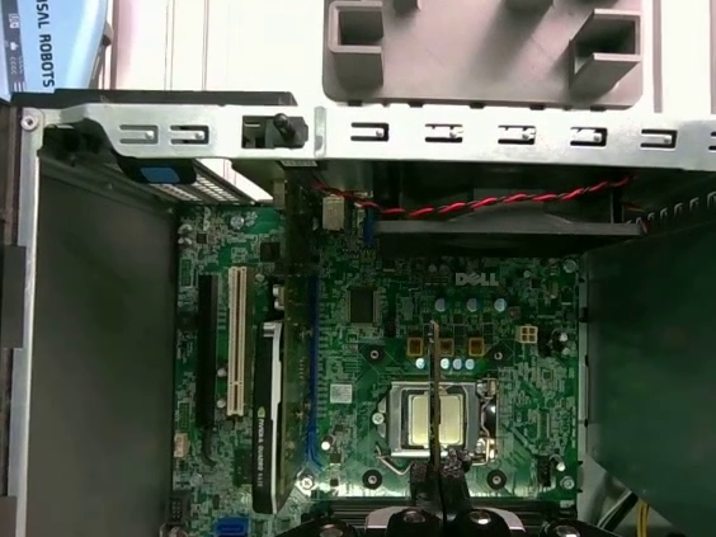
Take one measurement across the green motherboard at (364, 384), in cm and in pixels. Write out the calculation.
Real size ≈ 24.2 cm
Edge pixels: (176, 383), (577, 387)
Size in pixels = sqrt((577 - 176)^2 + (387 - 383)^2) = 401 px
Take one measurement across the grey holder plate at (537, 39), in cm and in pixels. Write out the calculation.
Real size ≈ 18.0 cm
Edge pixels: (325, 40), (639, 40)
Size in pixels = 639 - 325 = 314 px
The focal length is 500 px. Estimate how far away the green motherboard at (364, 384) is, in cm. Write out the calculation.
Depth = focal length * real size / size in pixels = 500 * 24.2 / 401 = 30.2 cm
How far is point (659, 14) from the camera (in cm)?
32.9
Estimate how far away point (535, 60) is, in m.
0.321
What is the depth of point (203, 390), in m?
0.295
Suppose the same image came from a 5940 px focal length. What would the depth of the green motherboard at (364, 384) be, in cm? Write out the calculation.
Depth = focal length * real size / size in pixels = 5940 * 24.2 / 401 = 358.5 cm
